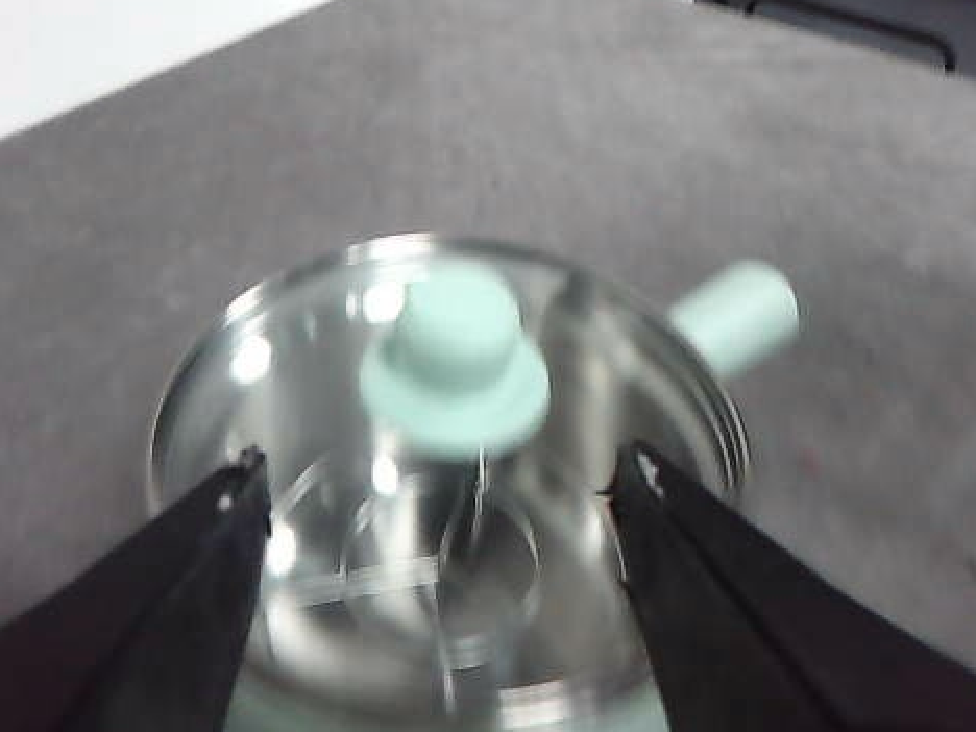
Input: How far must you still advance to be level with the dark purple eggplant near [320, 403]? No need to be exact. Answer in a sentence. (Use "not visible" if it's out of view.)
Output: not visible
